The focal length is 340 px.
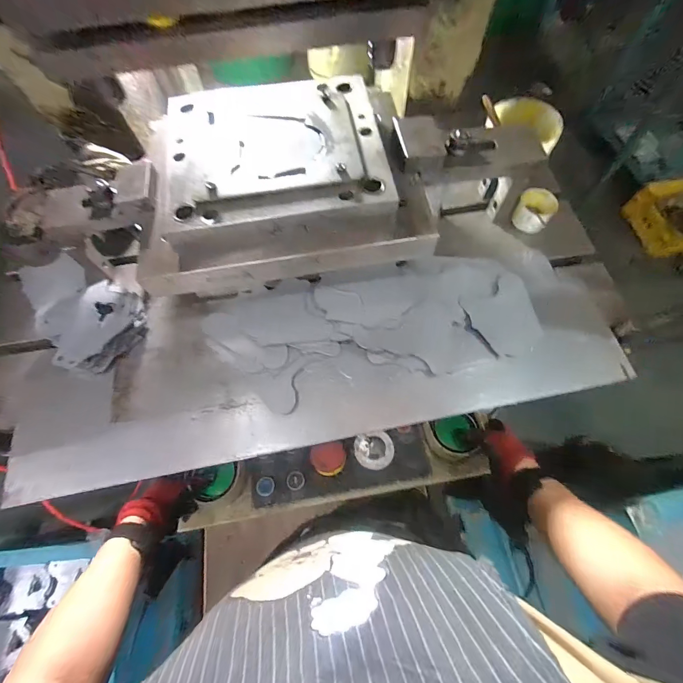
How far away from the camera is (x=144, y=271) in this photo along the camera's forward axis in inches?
19.01

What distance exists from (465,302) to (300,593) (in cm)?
49.3

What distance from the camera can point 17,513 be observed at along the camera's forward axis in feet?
4.071

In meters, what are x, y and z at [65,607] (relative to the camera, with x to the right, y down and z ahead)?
(-0.270, 0.260, 0.335)

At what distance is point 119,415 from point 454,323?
57.4 centimetres

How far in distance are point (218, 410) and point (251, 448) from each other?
0.269 ft

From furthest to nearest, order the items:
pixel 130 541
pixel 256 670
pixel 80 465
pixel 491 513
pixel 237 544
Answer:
pixel 237 544
pixel 80 465
pixel 491 513
pixel 130 541
pixel 256 670

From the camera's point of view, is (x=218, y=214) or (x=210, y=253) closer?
(x=218, y=214)

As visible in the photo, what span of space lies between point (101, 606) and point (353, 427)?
361 millimetres

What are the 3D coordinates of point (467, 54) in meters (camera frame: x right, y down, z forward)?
(0.270, -0.614, 0.731)

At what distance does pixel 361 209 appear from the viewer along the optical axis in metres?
0.460

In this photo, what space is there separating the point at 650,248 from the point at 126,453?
92.36 inches

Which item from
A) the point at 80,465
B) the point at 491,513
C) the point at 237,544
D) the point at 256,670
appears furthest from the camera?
the point at 237,544

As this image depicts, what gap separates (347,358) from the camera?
22.16 inches

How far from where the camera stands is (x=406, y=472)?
58.7cm

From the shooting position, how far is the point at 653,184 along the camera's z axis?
1.660 meters

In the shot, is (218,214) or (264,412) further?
(264,412)

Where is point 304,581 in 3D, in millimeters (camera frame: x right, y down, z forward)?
(-28, 183, 261)

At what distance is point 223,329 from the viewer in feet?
1.918

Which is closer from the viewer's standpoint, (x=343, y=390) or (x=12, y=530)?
(x=343, y=390)

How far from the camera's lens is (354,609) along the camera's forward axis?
0.730ft

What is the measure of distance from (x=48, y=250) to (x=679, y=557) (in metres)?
1.366

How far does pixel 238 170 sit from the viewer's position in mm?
490
